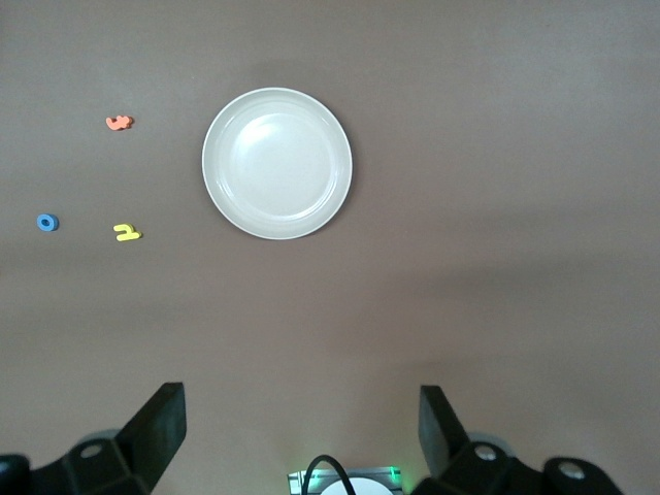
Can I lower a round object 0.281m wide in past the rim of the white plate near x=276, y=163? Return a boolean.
false
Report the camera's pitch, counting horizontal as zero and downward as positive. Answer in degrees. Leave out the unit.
75
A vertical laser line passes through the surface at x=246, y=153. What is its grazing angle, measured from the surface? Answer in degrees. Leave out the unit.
88
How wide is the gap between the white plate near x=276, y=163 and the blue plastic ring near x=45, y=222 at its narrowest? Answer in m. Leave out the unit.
0.233
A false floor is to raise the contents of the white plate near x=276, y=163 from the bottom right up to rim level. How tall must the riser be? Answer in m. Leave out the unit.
0.019
